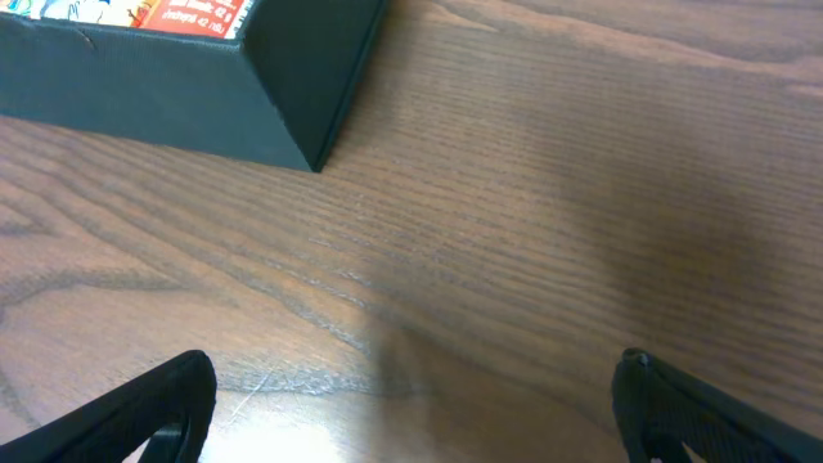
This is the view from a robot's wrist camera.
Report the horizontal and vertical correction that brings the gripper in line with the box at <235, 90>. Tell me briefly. 6.3 cm left and 5.4 cm up, then it's aligned.
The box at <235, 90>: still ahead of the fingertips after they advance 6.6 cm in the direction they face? yes
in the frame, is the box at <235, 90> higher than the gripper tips Yes.
